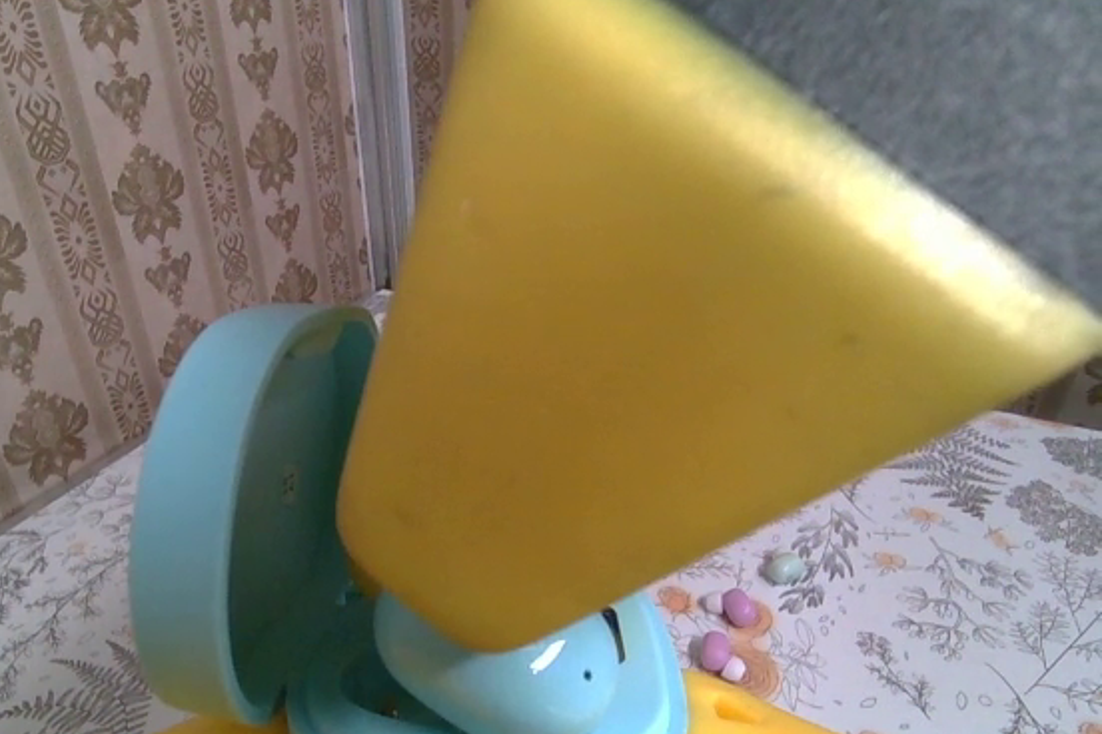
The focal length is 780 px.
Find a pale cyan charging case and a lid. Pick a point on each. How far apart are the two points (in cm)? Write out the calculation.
Pale cyan charging case: at (252, 617), depth ≈ 7.8 cm
Lid: at (208, 561), depth ≈ 5.7 cm
Difference across the image ≈ 0.9 cm
Depth difference = 7.8 - 5.7 = 2.1 cm
Straight-line distance = sqrt(difference across the image^2 + depth difference^2) = sqrt(0.9^2 + 2.1^2) = 2.3 cm
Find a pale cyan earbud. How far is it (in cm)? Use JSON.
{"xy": [532, 701], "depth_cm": 6.0}
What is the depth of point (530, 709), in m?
0.060
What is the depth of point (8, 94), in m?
0.481
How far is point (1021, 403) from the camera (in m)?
0.645
